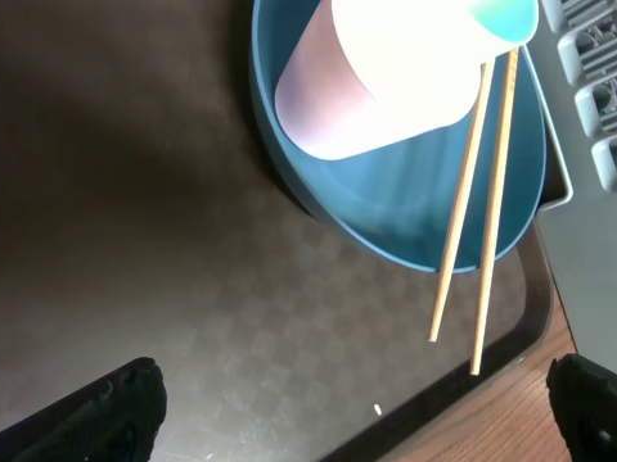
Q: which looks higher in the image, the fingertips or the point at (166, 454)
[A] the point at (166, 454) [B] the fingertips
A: B
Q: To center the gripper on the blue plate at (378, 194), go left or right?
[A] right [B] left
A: A
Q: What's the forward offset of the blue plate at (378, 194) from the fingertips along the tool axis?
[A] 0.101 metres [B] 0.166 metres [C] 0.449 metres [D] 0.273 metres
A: B
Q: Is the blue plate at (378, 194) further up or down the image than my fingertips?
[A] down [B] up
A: B
